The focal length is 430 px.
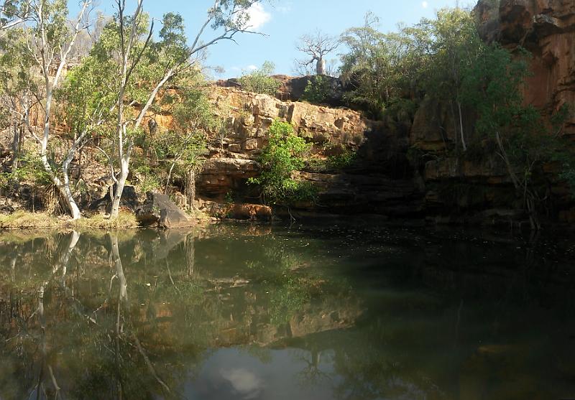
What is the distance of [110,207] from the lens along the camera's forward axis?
19609 millimetres

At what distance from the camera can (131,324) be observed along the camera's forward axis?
5.09m

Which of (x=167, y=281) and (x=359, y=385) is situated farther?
(x=167, y=281)

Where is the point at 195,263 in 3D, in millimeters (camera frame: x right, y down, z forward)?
(-2031, 1402, 9555)

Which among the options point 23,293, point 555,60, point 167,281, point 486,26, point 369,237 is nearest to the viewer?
point 23,293

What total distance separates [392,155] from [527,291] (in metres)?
17.9

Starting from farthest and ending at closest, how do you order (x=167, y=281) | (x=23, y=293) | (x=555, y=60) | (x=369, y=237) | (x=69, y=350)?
(x=555, y=60) → (x=369, y=237) → (x=167, y=281) → (x=23, y=293) → (x=69, y=350)

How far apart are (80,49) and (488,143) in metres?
35.2

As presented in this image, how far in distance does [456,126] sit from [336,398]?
2065cm

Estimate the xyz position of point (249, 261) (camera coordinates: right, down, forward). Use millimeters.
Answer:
(-868, 1378, 9727)

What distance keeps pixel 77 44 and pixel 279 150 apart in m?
29.8

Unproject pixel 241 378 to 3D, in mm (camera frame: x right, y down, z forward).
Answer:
(-394, 1545, 3723)

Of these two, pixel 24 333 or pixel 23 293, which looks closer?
pixel 24 333

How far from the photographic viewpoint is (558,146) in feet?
55.5

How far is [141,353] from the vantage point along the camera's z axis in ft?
13.9

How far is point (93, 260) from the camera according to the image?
9.66 m

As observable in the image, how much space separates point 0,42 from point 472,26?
20.4m

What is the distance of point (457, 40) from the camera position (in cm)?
2072

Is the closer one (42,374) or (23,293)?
(42,374)

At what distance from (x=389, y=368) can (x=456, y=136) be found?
1980 centimetres

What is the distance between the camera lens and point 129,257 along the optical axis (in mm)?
10211

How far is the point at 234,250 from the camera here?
11.3m

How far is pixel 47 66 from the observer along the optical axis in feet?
57.2
